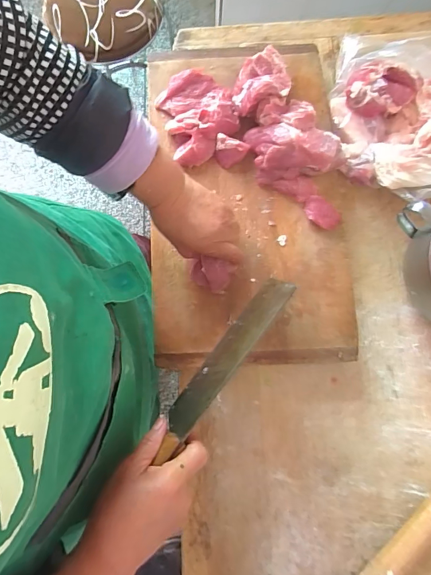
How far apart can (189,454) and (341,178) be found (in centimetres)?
40.0

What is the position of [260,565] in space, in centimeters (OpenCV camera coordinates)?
(4.8, 31.2, 49.8)

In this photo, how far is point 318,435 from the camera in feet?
1.703

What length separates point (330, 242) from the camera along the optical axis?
1.626ft

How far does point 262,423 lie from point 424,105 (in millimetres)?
470

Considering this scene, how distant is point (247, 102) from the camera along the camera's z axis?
1.531ft

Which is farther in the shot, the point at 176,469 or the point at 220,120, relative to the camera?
the point at 220,120

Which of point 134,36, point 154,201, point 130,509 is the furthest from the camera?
point 134,36

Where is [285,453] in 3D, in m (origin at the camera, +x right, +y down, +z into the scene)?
(0.083, 0.197, 0.515)

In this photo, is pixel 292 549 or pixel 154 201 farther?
pixel 292 549

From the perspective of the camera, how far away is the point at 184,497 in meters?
0.349

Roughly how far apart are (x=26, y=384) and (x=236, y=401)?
1.144ft

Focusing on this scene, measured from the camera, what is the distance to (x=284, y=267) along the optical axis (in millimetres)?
492

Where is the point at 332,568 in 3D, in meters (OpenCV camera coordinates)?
(0.132, 0.318, 0.510)

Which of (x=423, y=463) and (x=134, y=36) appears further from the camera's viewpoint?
(x=134, y=36)

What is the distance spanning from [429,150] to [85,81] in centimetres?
42.9

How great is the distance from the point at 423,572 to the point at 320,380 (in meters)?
0.233

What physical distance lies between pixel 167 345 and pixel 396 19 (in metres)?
0.578

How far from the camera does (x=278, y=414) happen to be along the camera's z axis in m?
0.517

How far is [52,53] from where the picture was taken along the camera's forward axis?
0.896 feet

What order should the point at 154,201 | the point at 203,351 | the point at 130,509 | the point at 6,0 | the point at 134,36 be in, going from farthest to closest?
the point at 134,36 > the point at 203,351 > the point at 154,201 > the point at 130,509 > the point at 6,0

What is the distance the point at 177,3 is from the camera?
1.363 m

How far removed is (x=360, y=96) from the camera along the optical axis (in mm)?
498
